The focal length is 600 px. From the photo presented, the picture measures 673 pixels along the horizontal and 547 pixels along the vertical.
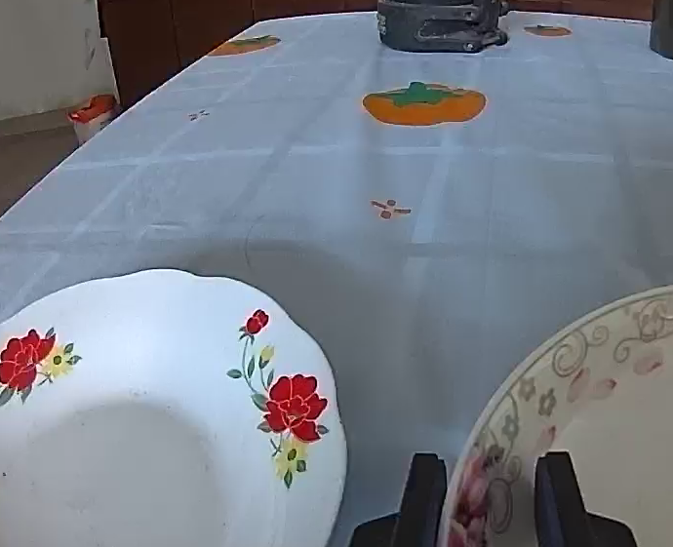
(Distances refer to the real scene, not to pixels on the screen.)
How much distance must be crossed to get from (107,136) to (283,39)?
274 millimetres

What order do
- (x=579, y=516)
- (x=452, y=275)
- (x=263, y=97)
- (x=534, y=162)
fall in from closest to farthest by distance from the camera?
(x=579, y=516) < (x=452, y=275) < (x=534, y=162) < (x=263, y=97)

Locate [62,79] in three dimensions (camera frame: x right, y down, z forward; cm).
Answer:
(-165.6, -112.3, 314.3)

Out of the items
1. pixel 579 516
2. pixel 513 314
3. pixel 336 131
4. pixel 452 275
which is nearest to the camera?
pixel 579 516

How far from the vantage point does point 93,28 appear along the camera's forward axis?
2.673m

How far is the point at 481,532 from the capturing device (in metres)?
0.110

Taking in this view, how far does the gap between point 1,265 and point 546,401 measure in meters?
0.320

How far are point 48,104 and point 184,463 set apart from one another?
372.1 centimetres

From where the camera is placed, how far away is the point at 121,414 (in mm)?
201

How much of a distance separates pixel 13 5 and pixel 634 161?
3759 mm

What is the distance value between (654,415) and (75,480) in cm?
18.1

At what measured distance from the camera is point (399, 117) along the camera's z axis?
15.57 inches

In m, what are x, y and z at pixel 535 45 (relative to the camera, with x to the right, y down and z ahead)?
(0.183, -0.226, 0.533)

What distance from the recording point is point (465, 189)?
0.302 metres

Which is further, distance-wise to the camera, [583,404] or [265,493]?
[265,493]

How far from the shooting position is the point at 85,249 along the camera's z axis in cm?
31.7

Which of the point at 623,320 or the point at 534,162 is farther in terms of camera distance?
the point at 534,162

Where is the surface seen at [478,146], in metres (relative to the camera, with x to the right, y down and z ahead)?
(0.082, -0.076, 0.344)

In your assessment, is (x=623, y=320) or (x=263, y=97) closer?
(x=623, y=320)

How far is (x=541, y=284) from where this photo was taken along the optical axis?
23.1 centimetres

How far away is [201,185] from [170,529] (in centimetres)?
22.7

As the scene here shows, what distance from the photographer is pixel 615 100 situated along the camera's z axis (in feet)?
1.301

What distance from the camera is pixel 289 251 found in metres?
0.277
